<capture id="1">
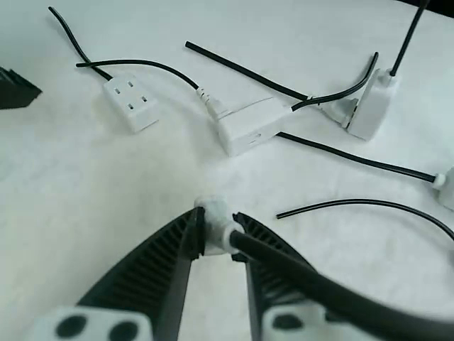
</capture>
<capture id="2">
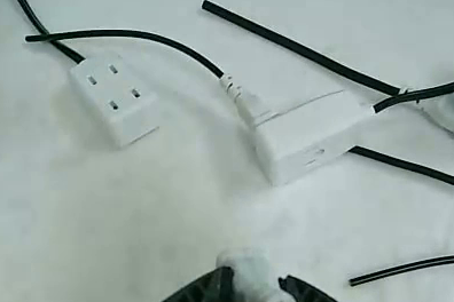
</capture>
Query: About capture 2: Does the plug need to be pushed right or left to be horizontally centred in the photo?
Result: Right
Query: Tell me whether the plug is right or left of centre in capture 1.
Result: Left
